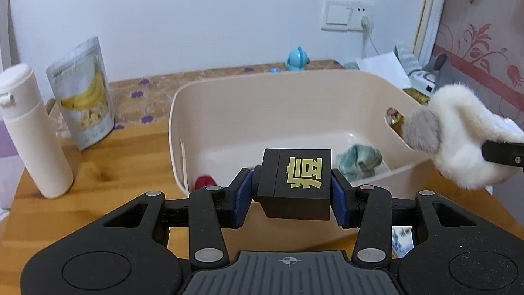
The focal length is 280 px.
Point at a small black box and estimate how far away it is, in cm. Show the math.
Pixel: (294, 183)
Endpoints: (258, 182), (330, 185)
Span in pixels = √((330 - 258)² + (185 - 182)²) = 72 px
Actual span ≈ 3.5 cm
Depth = focal length × actual span / span in pixels = 280 × 3.5 / 72 = 13.6 cm
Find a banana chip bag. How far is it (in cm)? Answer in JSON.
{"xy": [76, 78], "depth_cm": 32.7}
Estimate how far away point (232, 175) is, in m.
0.364
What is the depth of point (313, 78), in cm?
39.4
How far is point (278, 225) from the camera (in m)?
0.215
